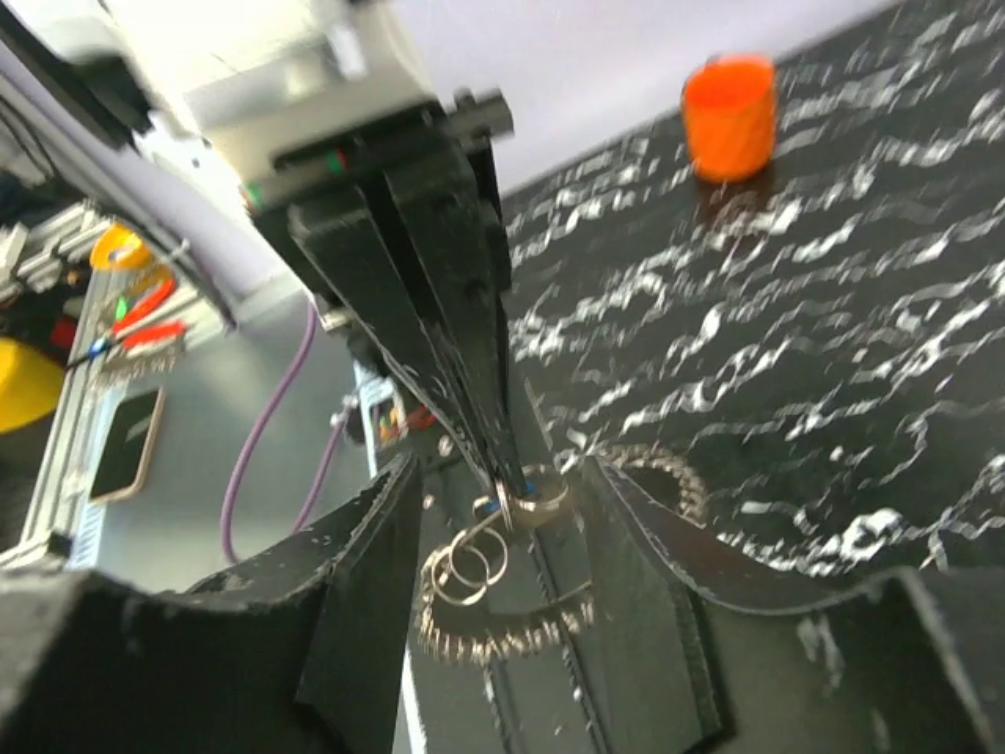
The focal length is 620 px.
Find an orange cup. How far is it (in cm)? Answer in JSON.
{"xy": [727, 101], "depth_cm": 62.5}
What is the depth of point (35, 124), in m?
0.612
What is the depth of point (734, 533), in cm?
44.4
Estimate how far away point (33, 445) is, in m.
2.067
